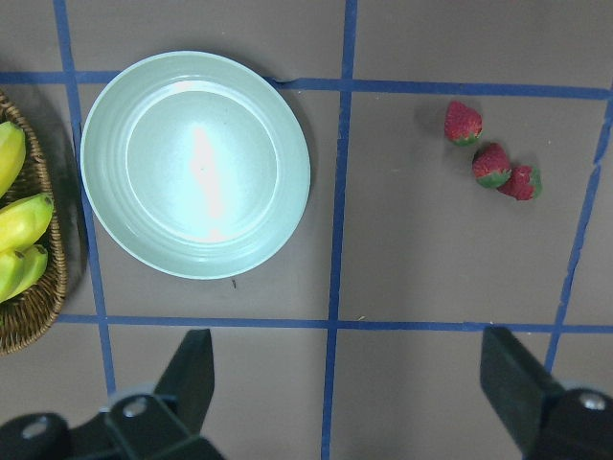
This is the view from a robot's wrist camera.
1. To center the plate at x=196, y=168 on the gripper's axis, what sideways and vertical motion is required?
12.3 cm left; 4.1 cm up.
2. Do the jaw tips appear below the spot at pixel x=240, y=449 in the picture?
No.
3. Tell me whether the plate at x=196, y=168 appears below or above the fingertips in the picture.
Above.
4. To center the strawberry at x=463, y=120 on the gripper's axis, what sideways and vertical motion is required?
10.8 cm right; 8.2 cm up.
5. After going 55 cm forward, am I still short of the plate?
No.
